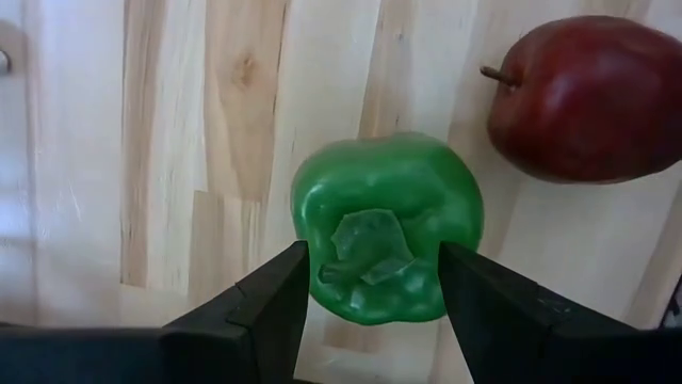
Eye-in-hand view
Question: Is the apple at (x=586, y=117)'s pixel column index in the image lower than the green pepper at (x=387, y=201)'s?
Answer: No

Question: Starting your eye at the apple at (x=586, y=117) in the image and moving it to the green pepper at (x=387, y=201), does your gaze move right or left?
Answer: Left

